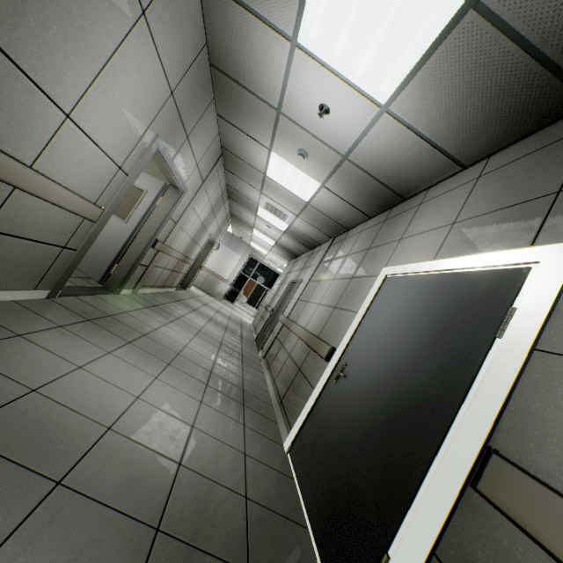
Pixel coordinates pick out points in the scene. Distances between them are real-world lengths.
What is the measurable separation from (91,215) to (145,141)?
1014 millimetres

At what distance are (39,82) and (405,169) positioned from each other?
10.7 feet

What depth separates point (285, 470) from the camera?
2500mm

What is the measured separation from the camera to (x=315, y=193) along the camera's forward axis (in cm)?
503

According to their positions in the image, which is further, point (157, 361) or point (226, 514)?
point (157, 361)

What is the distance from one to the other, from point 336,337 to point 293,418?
103cm

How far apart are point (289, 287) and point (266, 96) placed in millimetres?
5624

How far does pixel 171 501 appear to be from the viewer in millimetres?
1522

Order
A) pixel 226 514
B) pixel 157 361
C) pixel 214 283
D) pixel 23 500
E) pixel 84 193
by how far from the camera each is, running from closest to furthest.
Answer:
pixel 23 500 → pixel 226 514 → pixel 84 193 → pixel 157 361 → pixel 214 283

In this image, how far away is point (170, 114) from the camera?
129 inches

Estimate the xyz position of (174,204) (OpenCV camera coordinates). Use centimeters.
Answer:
(-186, -134, 490)

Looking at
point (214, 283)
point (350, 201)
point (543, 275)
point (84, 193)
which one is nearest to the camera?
point (543, 275)

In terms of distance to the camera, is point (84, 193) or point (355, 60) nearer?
point (355, 60)

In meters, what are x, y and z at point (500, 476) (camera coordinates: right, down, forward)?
(0.84, 0.74, 1.08)

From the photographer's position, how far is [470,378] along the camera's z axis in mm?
1460

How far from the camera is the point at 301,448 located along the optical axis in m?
2.61

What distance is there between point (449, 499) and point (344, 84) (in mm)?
3120

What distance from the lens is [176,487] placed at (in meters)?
1.63

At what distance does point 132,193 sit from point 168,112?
3231mm

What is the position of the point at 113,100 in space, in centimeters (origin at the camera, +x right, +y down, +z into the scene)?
(-142, -154, 239)

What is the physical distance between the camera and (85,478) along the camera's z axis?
137 cm

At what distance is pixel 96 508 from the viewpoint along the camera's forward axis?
4.15 ft
